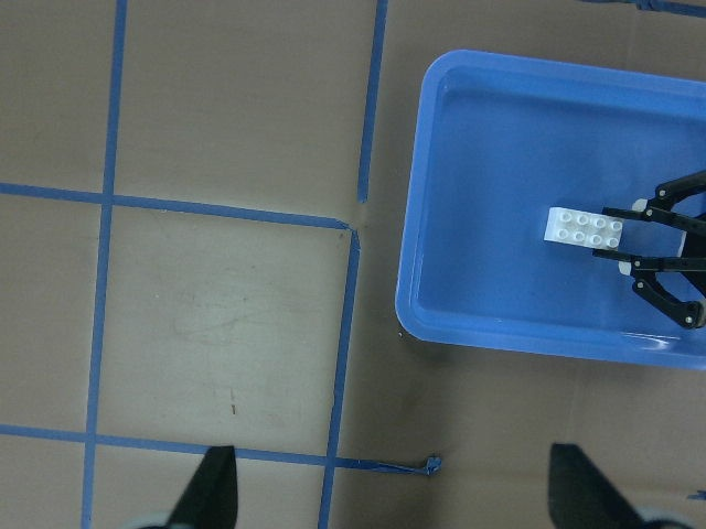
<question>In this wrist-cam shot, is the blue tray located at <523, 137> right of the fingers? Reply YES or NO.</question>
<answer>YES.</answer>
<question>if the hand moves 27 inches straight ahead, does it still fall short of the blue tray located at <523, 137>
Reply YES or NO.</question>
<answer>NO.</answer>
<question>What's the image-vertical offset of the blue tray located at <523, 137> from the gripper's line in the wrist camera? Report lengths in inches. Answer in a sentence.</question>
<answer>Looking through the wrist camera, the vertical separation between the gripper's forward line and the blue tray located at <523, 137> is 5.8 inches up.</answer>
